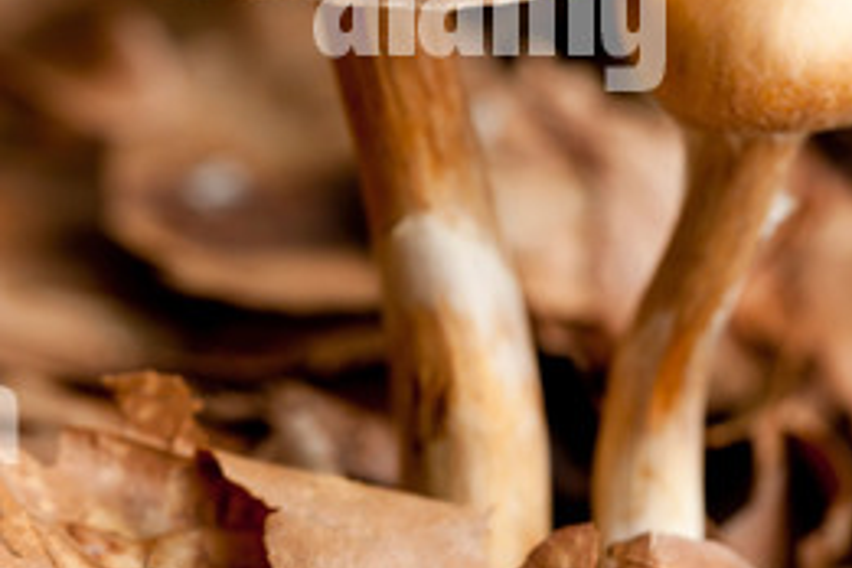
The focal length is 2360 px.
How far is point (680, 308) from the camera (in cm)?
18.3
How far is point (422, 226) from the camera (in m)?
0.183
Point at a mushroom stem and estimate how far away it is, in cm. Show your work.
Pixel: (448, 298)
Opposite edges: (383, 50), (514, 566)
Size in pixels = √((514 − 383)² + (566 − 50)²) = 532 px
True size ≈ 4.1 cm
Distance = focal length × true size ÷ size in pixels = 2360 × 4.1 ÷ 532 = 18.2 cm
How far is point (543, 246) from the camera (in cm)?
20.9
